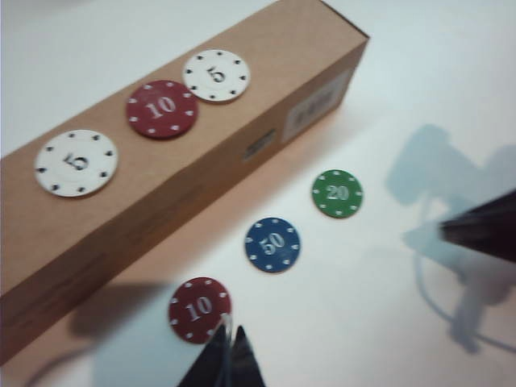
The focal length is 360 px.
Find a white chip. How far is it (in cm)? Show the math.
Pixel: (76, 163)
Endpoints: (35, 162), (117, 162)
Apparent size = 117 - 35 = 82 px
True size ~ 3.9 cm
Distance from the camera = focal length * true size / apparent size = 360 * 3.9 / 82 = 17.1 cm
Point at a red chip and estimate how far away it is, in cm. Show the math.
Pixel: (162, 108)
Endpoints: (126, 109), (197, 109)
Apparent size = 197 - 126 = 71 px
True size ~ 3.8 cm
Distance from the camera = focal length * true size / apparent size = 360 * 3.8 / 71 = 19.3 cm
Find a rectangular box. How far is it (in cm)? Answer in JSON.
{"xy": [65, 246], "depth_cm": 17.0}
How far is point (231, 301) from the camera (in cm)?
23.0
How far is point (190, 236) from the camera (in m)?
0.245
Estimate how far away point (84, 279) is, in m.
0.201
